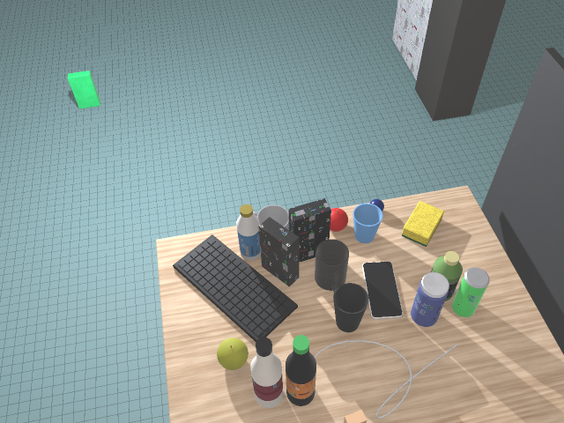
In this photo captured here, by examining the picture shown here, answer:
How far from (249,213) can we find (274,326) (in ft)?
0.86

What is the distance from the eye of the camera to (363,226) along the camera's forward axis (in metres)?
1.34

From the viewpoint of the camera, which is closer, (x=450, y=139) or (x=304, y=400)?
(x=304, y=400)

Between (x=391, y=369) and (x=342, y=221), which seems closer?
(x=391, y=369)

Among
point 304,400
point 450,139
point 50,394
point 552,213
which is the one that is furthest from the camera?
point 450,139

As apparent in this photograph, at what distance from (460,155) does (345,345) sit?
68.40 inches

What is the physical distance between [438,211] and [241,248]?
51.4 cm

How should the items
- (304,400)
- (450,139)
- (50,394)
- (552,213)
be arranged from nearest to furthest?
(304,400), (552,213), (50,394), (450,139)

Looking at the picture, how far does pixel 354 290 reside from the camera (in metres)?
1.23

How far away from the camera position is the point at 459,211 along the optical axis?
4.832 feet

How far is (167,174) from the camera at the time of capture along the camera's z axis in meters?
2.67

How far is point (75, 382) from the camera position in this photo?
79.48 inches

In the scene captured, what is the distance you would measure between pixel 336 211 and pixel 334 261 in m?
0.13

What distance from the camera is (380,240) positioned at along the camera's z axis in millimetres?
1418

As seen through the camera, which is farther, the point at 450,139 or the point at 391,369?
the point at 450,139

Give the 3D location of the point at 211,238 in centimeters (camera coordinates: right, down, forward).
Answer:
(-18.1, 6.8, 141.3)

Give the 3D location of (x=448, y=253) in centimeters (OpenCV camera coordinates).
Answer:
(36.7, 9.2, 121.9)

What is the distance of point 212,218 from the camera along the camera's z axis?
248.8 cm

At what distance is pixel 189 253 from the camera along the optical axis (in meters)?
1.39

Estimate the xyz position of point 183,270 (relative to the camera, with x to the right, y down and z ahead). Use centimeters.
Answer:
(-24.0, 14.3, 135.7)

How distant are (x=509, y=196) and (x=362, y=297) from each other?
0.55m

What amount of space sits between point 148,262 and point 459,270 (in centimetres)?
147.4

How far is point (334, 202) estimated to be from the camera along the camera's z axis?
8.314 feet
